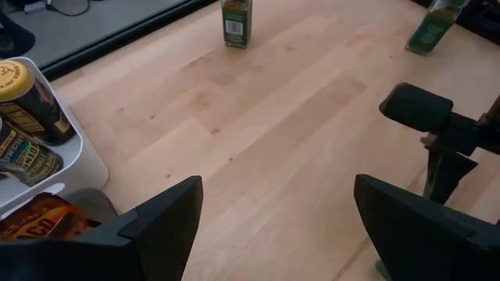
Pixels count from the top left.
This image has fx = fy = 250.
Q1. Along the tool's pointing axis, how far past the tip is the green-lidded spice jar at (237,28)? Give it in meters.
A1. The forward distance from the fingertips along the tool axis to the green-lidded spice jar at (237,28) is 0.369 m.

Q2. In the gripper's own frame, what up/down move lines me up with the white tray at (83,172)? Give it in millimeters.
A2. The gripper's vertical error to the white tray at (83,172), expressed in its own frame, is 73 mm down.

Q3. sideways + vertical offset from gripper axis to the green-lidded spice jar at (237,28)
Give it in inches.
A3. Aligning the claw with the green-lidded spice jar at (237,28) in the gripper's frame takes 1.4 in to the left and 3.6 in up.

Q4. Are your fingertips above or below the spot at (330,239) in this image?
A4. The fingertips appear above the spot at (330,239) in the image.

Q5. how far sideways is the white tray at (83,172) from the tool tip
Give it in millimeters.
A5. Taken left-right from the claw, the white tray at (83,172) is located 200 mm to the left.

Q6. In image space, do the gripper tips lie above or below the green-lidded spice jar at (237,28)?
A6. In the picture, the gripper tips are below the green-lidded spice jar at (237,28).

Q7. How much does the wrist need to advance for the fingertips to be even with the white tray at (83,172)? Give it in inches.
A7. Along the gripper's pointing direction, the white tray at (83,172) lies ahead of the fingertips by 6.2 in.

